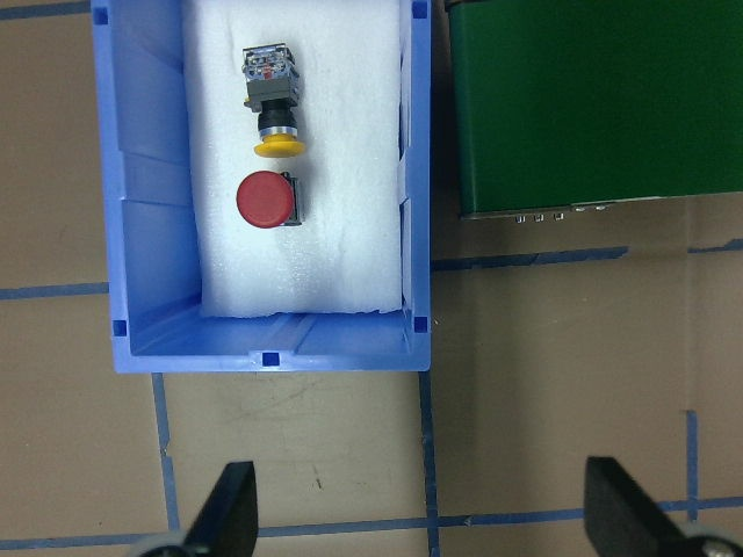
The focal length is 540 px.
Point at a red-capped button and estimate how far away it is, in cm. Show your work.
Location: (264, 192)
Opposite edges: (237, 199), (294, 199)
Apparent span = 294 - 237 = 57 px
Real span: about 3.8 cm
Depth = focal length * real span / apparent span = 540 * 3.8 / 57 = 36.0 cm
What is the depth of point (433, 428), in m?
0.489
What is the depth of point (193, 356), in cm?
34.1
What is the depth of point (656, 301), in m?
0.476
